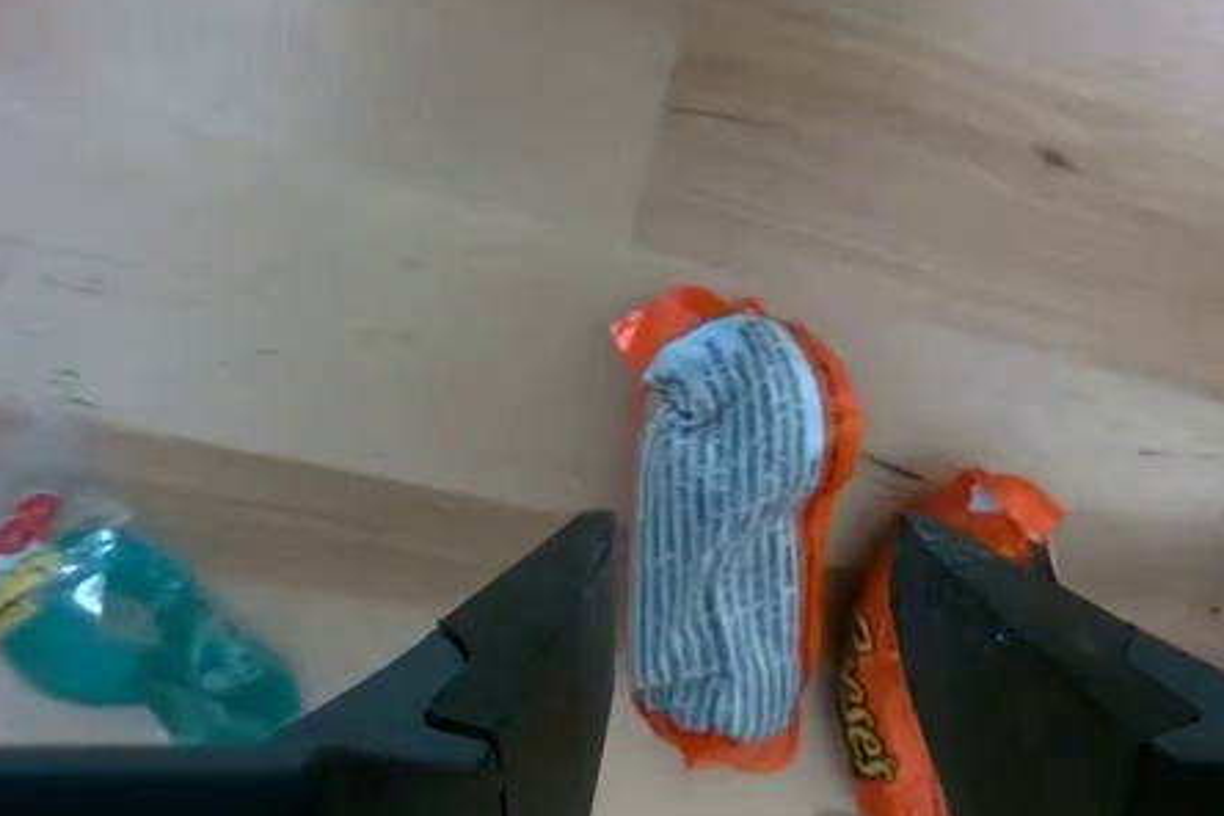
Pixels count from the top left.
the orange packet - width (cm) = 2.9
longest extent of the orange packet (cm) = 7.1
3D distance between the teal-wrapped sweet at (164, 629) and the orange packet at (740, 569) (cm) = 8.3
